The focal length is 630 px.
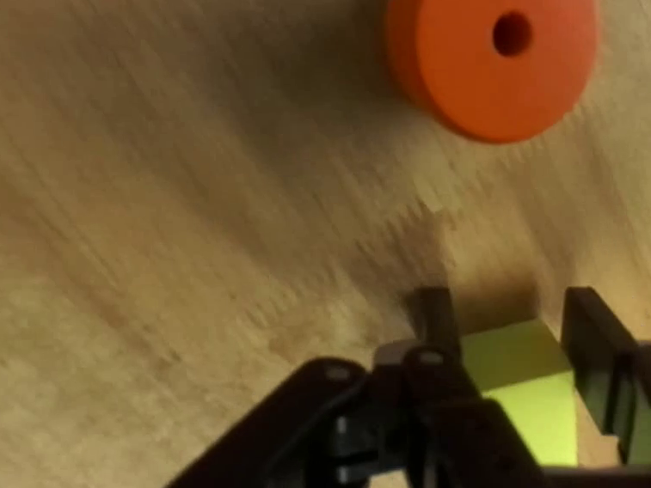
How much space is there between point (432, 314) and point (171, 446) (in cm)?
7.7

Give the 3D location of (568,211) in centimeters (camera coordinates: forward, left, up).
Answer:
(16.5, -6.6, 0.9)

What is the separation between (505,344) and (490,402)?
0.06 meters

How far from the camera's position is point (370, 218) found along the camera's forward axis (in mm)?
158

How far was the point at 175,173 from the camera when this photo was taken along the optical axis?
0.15 meters

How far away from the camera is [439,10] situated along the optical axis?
4.12 inches

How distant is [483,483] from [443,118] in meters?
0.06

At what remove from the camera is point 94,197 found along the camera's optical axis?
14.7 cm

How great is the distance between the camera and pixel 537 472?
0.272 ft

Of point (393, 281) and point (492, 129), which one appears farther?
point (393, 281)

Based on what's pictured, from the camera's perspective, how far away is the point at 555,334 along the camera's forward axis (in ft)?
0.58

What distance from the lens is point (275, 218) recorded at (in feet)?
0.51

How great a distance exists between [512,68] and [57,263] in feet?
0.35

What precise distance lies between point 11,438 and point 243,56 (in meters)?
0.11

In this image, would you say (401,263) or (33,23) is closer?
(33,23)

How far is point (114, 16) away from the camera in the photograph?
5.39 inches

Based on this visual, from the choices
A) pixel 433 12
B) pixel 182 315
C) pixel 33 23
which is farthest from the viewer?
pixel 182 315

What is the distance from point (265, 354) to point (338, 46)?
0.08 m

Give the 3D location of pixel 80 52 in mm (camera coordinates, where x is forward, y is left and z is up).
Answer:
(138, 50, 40)

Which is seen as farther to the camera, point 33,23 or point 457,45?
point 33,23

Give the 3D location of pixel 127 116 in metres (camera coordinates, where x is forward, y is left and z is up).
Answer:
(0.143, 0.042, 0.028)

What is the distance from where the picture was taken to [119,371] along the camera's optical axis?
0.527 ft

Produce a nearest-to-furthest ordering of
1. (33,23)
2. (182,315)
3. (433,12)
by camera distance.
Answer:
(433,12), (33,23), (182,315)
